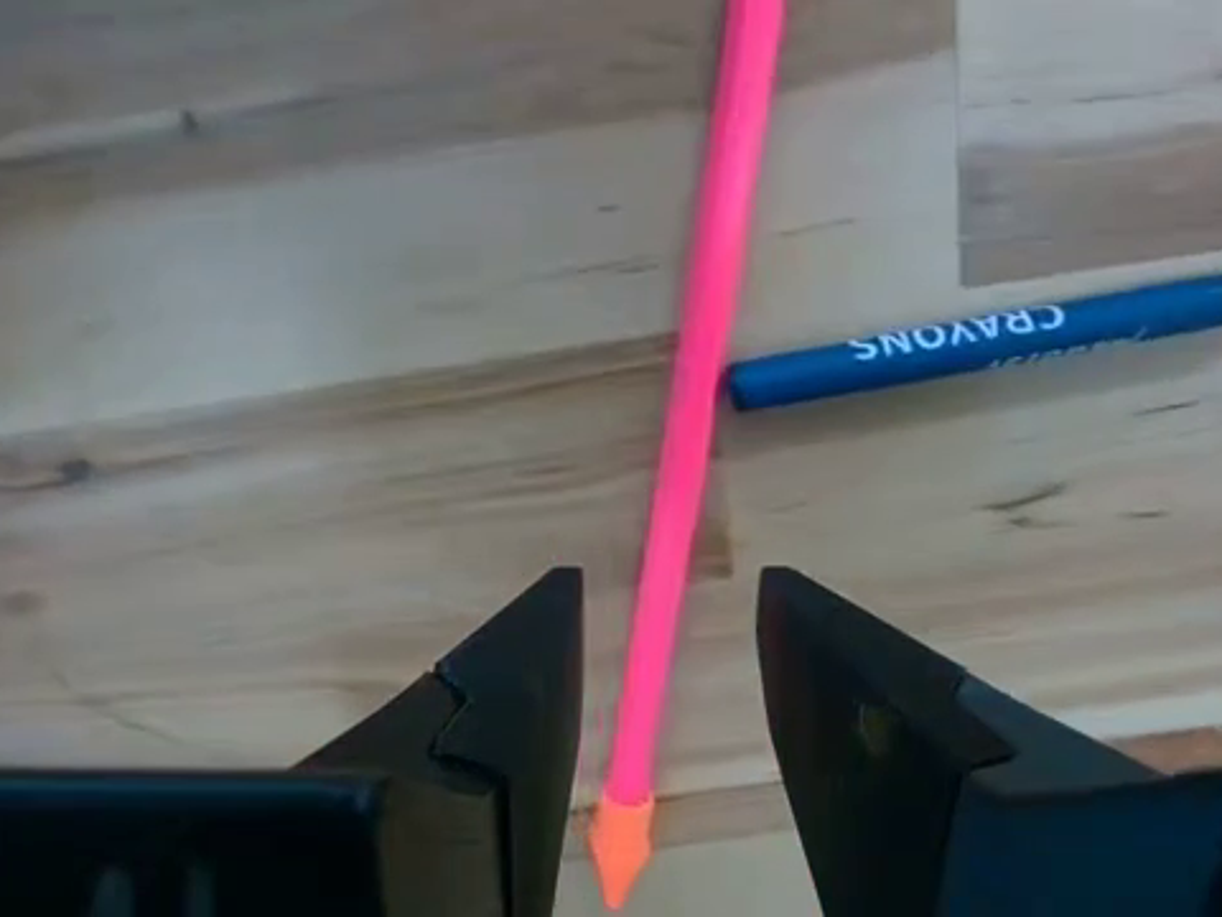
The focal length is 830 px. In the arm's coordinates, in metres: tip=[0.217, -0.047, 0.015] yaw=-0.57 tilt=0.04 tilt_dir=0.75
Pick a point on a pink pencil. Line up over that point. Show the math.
Pink pencil: pixel (673, 546)
Where the gripper would land: (669, 528)
Offset right in the image ≈ 0.001 m
Offset up in the image ≈ -0.003 m
Image right, in the arm's axes = (cos(yaw), sin(yaw)) = (cos(-0.57), sin(-0.57)) = (0.842, -0.540)
Image up, in the arm's axes = (-sin(yaw), cos(yaw)) = (0.540, 0.842)
Move = offset right × image right + offset up × image up = 0.001 × (0.842, -0.540) + (-0.003) × (0.540, 0.842) = (-0.001, -0.003) m
New position = tip + move = (0.217, -0.047) + (-0.001, -0.003) = (0.216, -0.050) m
Length of the move = √((-0.001)² + (-0.003)²) = 0.003 m
Lined up before moving (within 0.02 m)? 0.003 < 0.02, so yes
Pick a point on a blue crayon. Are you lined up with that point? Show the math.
Blue crayon: pixel (1024, 334)
Where the gripper would land: (669, 528)
Offset right in the image ≈ 0.053 m
Offset up in the image ≈ 0.033 m
Image right, in the arm's axes = (cos(yaw), sin(yaw)) = (cos(-0.57), sin(-0.57)) = (0.842, -0.540)
Image up, in the arm's axes = (-sin(yaw), cos(yaw)) = (0.540, 0.842)
Move = offset right × image right + offset up × image up = 0.053 × (0.842, -0.540) + 0.033 × (0.540, 0.842) = (0.062, -0.001) m
New position = tip + move = (0.217, -0.047) + (0.062, -0.001) = (0.279, -0.048) m
Length of the move = √(0.062² + (-0.001)²) = 0.062 m
Lined up (within 0.02 m)? 0.062 ≥ 0.02, so no
